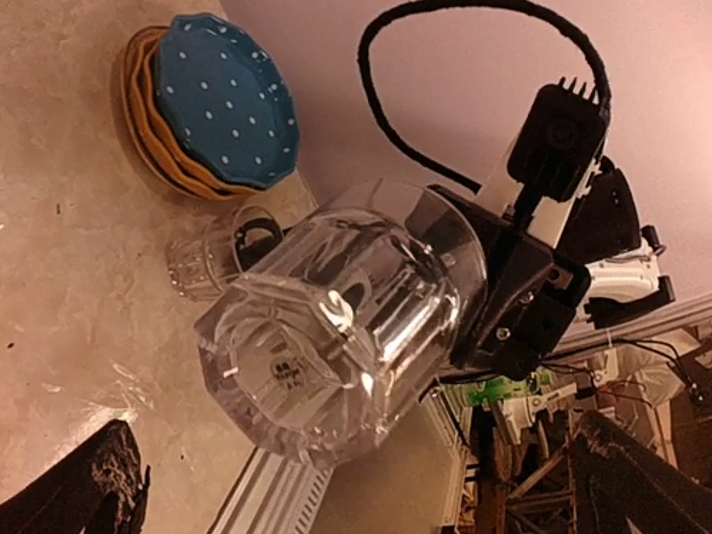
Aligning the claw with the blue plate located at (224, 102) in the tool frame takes 12 cm to the left and 4 cm down.
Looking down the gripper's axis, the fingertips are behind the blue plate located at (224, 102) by 42 cm.
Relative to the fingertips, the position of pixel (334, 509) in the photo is lower.
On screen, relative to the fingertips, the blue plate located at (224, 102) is higher.
